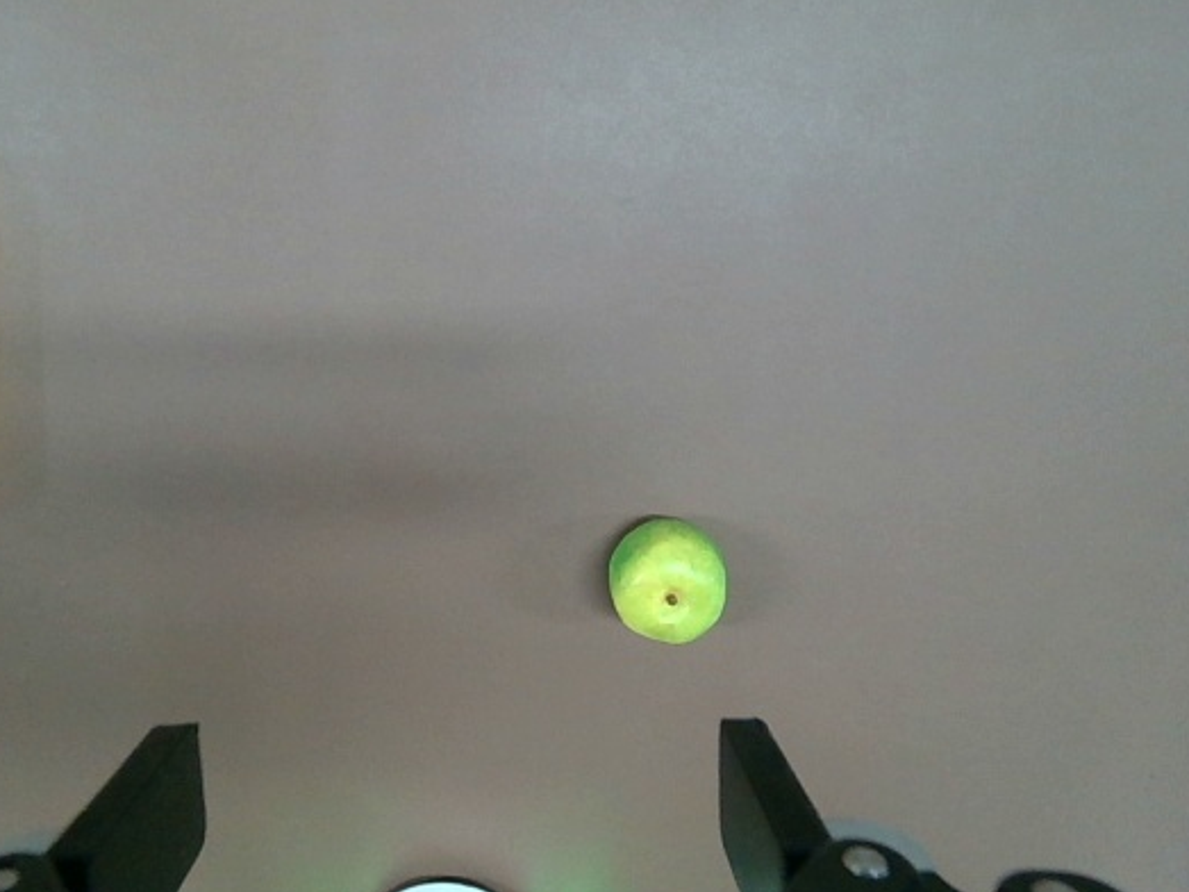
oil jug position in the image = not in frame
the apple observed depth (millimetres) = 586
